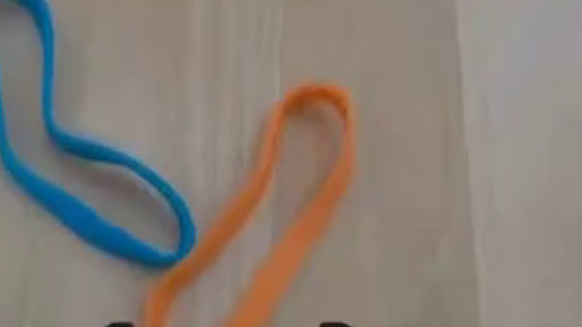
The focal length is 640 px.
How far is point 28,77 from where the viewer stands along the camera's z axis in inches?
5.05

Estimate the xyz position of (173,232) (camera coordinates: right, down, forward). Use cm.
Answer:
(-2.3, 1.4, 12.4)

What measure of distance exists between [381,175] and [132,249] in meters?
0.059

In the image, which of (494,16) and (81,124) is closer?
(81,124)

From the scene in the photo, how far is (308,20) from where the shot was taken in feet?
0.524

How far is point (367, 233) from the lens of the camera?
139 mm

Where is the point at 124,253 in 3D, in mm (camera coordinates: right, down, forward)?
(-32, 17, 118)

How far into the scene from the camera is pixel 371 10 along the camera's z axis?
16.8 cm

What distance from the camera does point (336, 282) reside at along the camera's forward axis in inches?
5.19

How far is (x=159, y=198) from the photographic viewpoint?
0.126 meters

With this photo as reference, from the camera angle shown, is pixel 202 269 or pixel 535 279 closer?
pixel 202 269

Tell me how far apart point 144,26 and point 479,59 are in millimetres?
83

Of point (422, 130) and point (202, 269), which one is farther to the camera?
point (422, 130)

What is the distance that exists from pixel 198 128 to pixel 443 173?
5.7 centimetres

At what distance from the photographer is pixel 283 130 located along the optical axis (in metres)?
0.144

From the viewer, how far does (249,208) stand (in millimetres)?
132

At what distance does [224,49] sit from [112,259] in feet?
0.185
